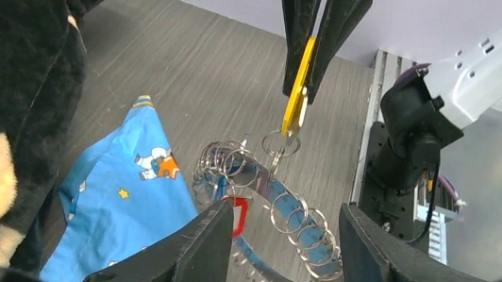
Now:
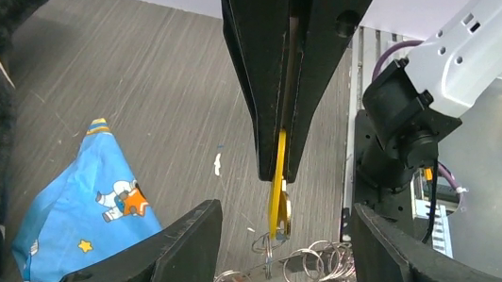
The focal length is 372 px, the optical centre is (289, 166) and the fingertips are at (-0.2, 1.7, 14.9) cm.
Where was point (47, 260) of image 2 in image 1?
[91, 199]
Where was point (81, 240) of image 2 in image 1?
[120, 188]
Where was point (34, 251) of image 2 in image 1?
[82, 189]
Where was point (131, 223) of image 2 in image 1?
[163, 184]
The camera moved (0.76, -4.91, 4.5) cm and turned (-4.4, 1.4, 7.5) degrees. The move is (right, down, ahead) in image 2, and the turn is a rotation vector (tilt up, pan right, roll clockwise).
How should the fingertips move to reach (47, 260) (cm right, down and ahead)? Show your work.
In image 1: (91, 199)
Lens distortion: small
Corrected for the turn = (91, 199) rotated by (4.4, -1.4, -7.5) degrees = (85, 197)
Parallax in y = 197 - 260 = -63 px
Pixels from centre = 197 - 166 = 31 px
Depth = (focal length * move down - pixels from centre * move ahead) / parallax = (372 * (-4.91) - 31 * 4.5) / (-63) = (-1826.52 - 139.5) / (-63) = -1966.02 / (-63) = 31.2 cm
Right of the camera: about -20.6 cm
Down from the camera: about 8.0 cm
From the fingertips = (right, down, depth) - fingertips = (-20.6, 8.0, 31.2) - (-0.2, 1.7, 14.9) = (-20.4, 6.3, 16.3) cm
Would the fingertips close on that exact spot? no
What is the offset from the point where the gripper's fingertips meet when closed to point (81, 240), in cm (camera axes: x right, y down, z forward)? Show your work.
In image 1: (120, 188)
Lens distortion: small
Corrected for the turn = (120, 188) rotated by (4.4, -1.4, -7.5) degrees = (112, 182)
Parallax in y = 182 - 240 = -58 px
Pixels from centre = 182 - 166 = 16 px
Depth = (focal length * move down - pixels from centre * move ahead) / parallax = (372 * (-4.91) - 16 * 4.5) / (-58) = (-1826.52 - 72) / (-58) = -1898.52 / (-58) = 32.7 cm
Right of the camera: about -18.5 cm
Down from the camera: about 6.6 cm
From the fingertips = (right, down, depth) - fingertips = (-18.5, 6.6, 32.7) - (-0.2, 1.7, 14.9) = (-18.3, 4.9, 17.8) cm
Would the fingertips close on that exact spot? no
